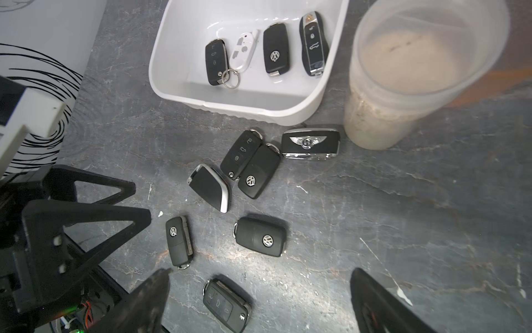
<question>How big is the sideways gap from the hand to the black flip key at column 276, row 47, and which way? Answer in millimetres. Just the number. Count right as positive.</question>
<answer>+18</answer>
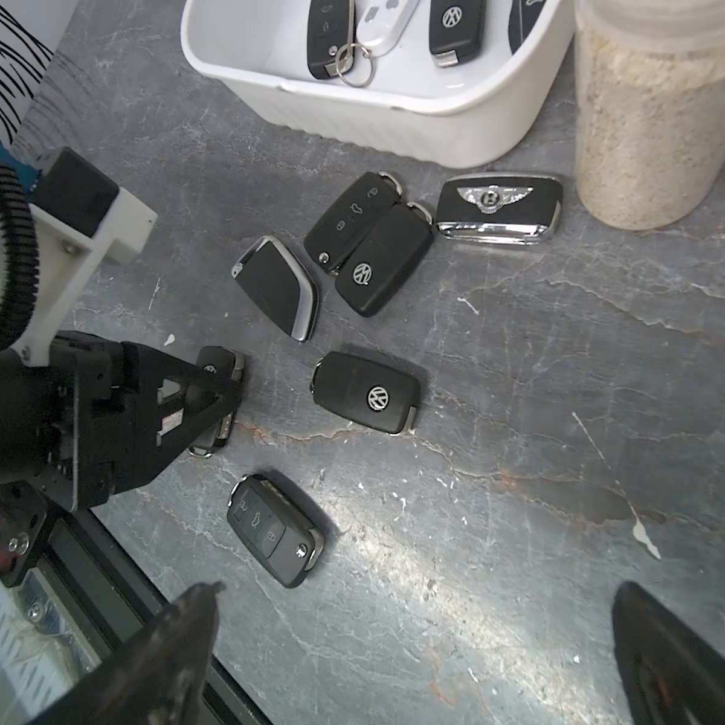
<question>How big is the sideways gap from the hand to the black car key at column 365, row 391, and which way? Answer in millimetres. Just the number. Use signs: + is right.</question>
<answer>-30</answer>
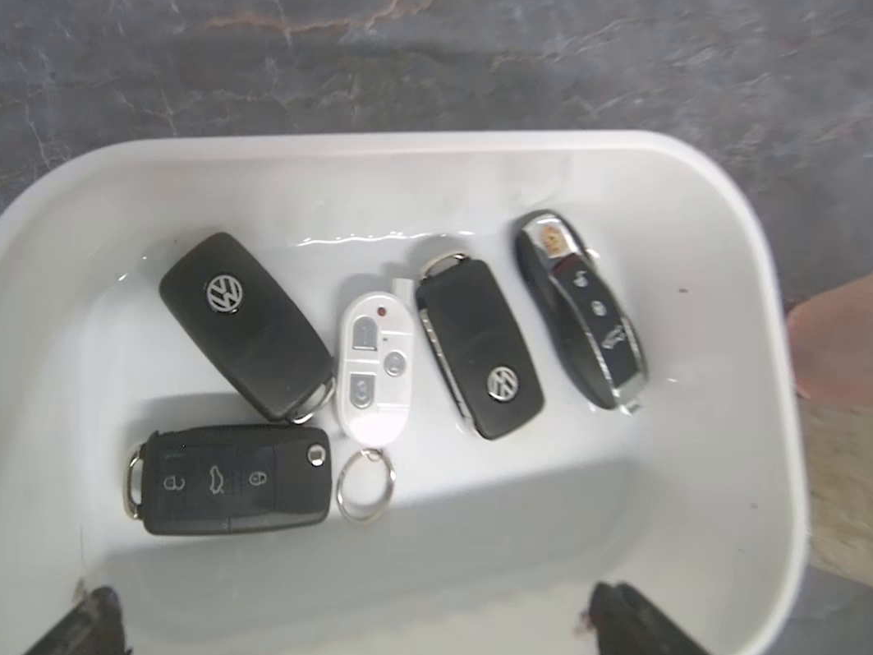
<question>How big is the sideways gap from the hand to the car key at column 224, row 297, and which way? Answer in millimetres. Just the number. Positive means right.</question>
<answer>-45</answer>
